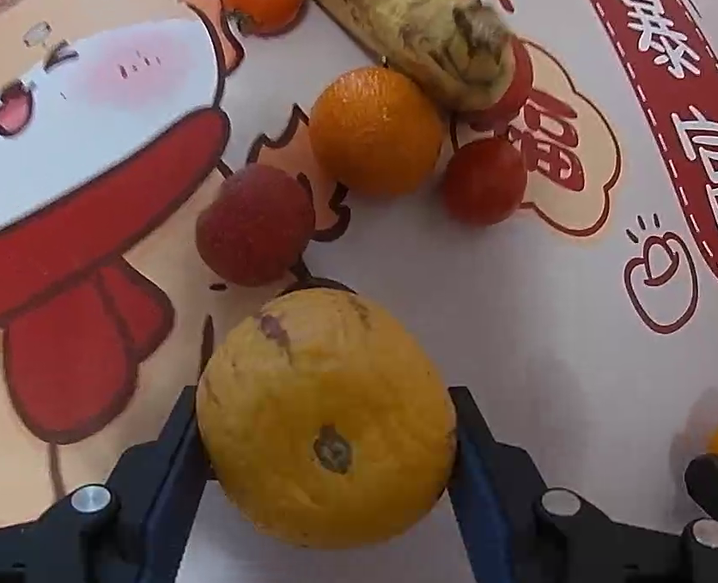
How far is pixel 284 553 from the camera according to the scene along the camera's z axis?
0.451 feet

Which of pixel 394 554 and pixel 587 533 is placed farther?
pixel 394 554

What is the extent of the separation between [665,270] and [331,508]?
6.74 inches

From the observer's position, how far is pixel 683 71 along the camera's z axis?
229 mm

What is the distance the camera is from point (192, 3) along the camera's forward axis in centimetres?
17.7

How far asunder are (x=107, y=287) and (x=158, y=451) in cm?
7.5

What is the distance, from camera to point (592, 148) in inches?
7.74

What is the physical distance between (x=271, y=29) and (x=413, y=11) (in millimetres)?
63

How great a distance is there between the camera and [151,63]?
0.546 feet

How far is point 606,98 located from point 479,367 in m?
0.138

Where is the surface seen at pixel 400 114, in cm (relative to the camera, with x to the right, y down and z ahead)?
(1.2, -4.8, 13.8)

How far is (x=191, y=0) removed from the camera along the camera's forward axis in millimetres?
177

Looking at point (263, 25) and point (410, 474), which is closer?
point (410, 474)

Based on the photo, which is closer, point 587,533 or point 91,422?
point 587,533

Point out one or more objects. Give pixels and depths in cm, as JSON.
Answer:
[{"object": "spotted banana", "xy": [391, 8], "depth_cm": 13.8}, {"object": "large yellow-orange fruit", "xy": [324, 413], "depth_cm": 8.8}, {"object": "red bumpy fruit", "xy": [254, 225], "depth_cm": 13.2}, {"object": "red tomato", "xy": [483, 180], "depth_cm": 15.6}]

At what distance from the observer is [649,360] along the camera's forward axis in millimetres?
178

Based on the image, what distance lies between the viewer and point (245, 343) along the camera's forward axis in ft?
0.308

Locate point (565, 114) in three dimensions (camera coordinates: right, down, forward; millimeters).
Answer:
(86, -72, 198)
